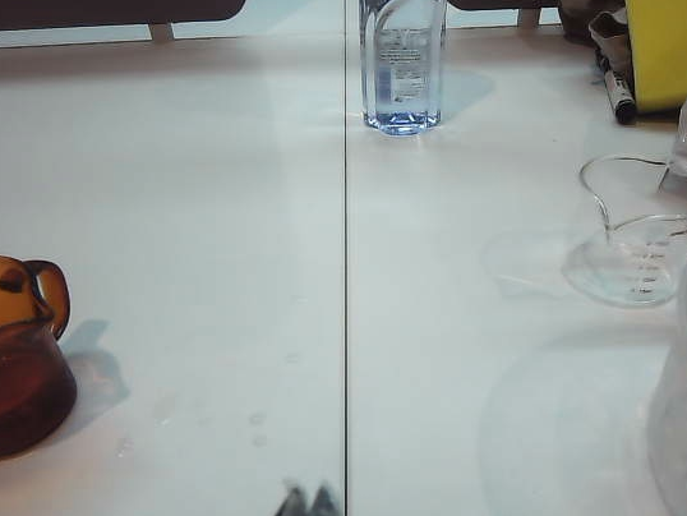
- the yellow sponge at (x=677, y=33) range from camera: 43cm
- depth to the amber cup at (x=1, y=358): 22cm
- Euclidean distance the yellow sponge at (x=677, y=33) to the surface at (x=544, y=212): 20cm
